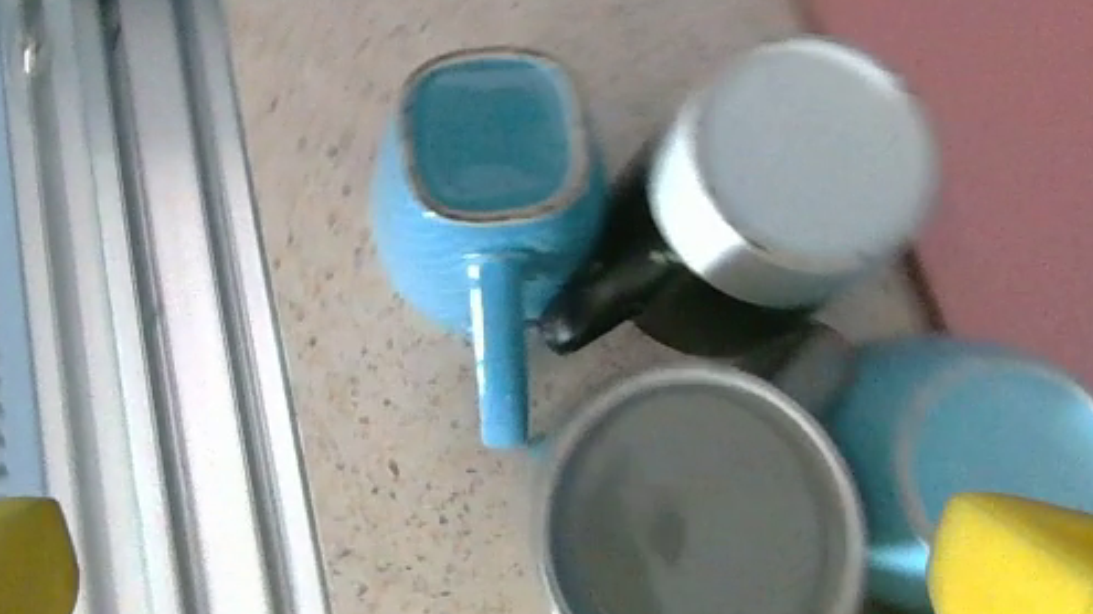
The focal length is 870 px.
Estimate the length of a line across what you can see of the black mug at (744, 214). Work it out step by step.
True size ≈ 12.2 cm
Edges: (570, 352), (905, 88)
Size in pixels = √((905 - 570)² + (352 - 88)²) = 427 px
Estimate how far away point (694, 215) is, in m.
0.23
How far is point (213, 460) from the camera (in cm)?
30.3
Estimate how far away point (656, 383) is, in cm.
20.1
